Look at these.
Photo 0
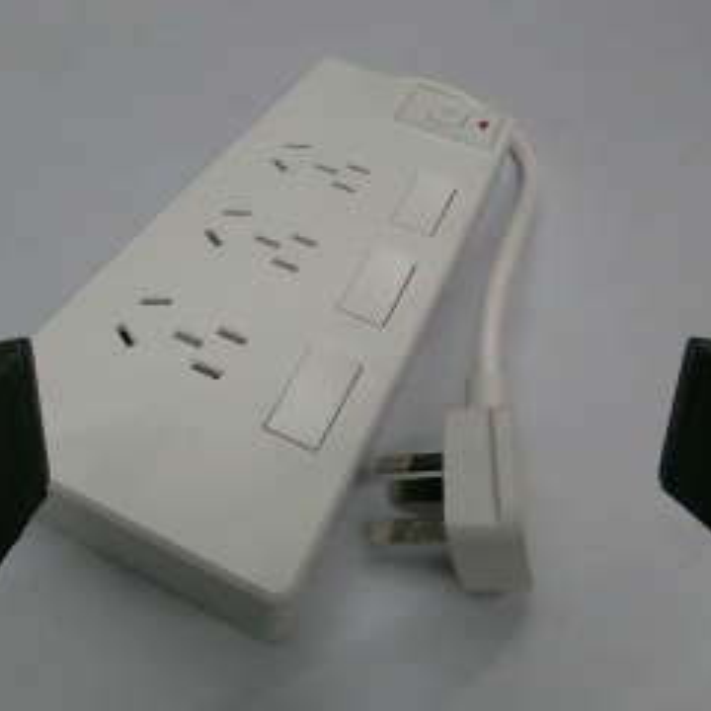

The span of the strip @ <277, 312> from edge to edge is 84 millimetres.
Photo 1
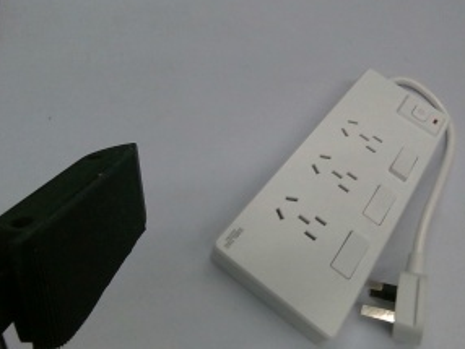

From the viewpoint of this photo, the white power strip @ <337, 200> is 238 millimetres away.
